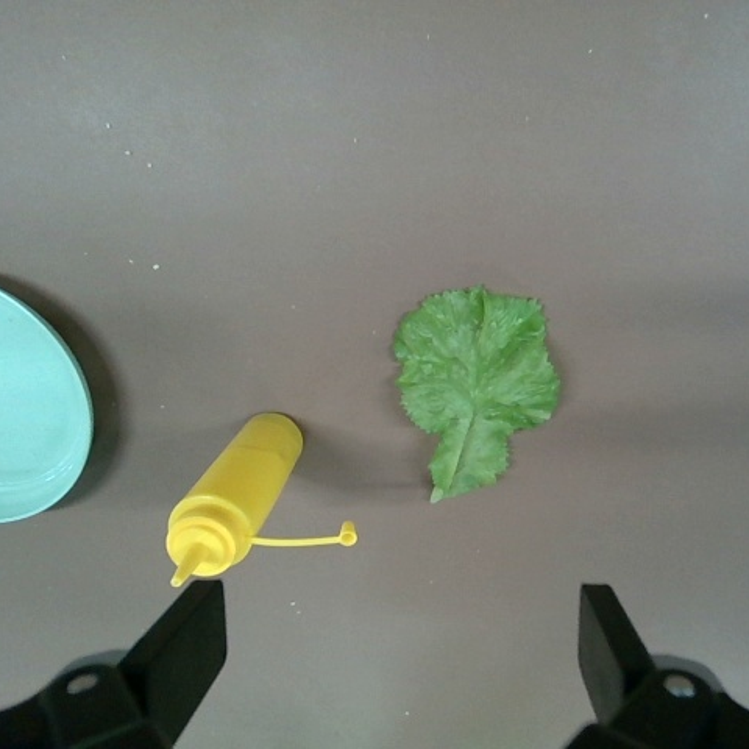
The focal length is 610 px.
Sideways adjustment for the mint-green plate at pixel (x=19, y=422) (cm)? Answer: Roughly 31.9 cm left for the mint-green plate at pixel (x=19, y=422).
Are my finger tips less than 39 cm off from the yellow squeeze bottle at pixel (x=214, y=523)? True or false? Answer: True
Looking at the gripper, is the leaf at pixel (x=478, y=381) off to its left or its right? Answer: I'd say right.
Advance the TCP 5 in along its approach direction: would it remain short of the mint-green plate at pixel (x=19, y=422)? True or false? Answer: True
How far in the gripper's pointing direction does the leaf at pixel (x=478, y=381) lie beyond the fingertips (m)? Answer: I'd say 0.282 m.
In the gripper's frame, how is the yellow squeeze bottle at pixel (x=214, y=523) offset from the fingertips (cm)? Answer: The fingertips will meet the yellow squeeze bottle at pixel (x=214, y=523) after a gripper-frame move of 11.4 cm left, 3.8 cm down and 15.9 cm forward.
